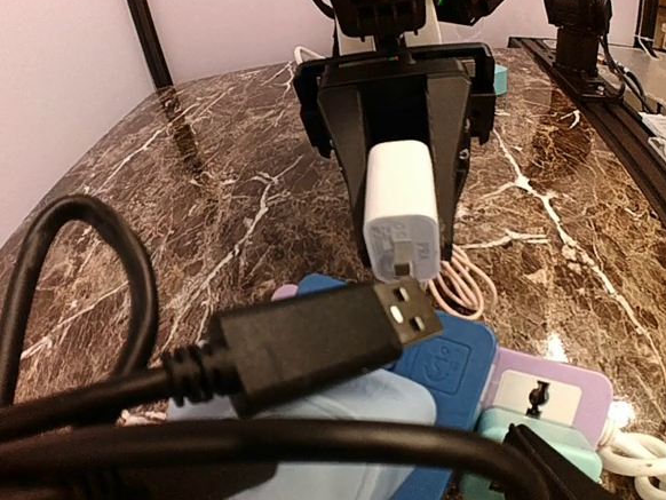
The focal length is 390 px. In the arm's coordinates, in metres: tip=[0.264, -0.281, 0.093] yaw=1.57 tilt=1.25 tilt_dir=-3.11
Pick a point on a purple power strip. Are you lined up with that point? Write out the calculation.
Purple power strip: pixel (596, 387)
Spot straight below the gripper: (366, 453)
Gap right in the image ≈ 0.087 m
Gap up in the image ≈ 0.023 m
Image right, in the arm's axes = (cos(yaw), sin(yaw)) = (cos(1.57), sin(1.57)) = (0.001, 1.000)
Image up, in the arm's axes = (-sin(yaw), cos(yaw)) = (-1.000, 0.001)
Move = gap right × image right + gap up × image up = 0.087 × (0.001, 1.000) + 0.023 × (-1.000, 0.001) = (-0.023, 0.087) m
New position = tip + move = (0.264, -0.281) + (-0.023, 0.087) = (0.241, -0.194) m
Distance to move = √((-0.023)² + 0.087²) = 0.090 m
Lined up (within 0.02 m)? 0.090 ≥ 0.02, so no
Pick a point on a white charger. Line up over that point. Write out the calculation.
White charger: pixel (401, 208)
Spot straight below the gripper: (366, 453)
Gap right in the image ≈ 0.016 m
Gap up in the image ≈ 0.076 m
Image right, in the arm's axes = (cos(yaw), sin(yaw)) = (cos(1.57), sin(1.57)) = (0.001, 1.000)
Image up, in the arm's axes = (-sin(yaw), cos(yaw)) = (-1.000, 0.001)
Move = gap right × image right + gap up × image up = 0.016 × (0.001, 1.000) + 0.076 × (-1.000, 0.001) = (-0.076, 0.016) m
New position = tip + move = (0.264, -0.281) + (-0.076, 0.016) = (0.188, -0.265) m
Distance to move = √((-0.076)² + 0.016²) = 0.078 m
Already lined up (within 0.02 m)? 0.078 ≥ 0.02, so no
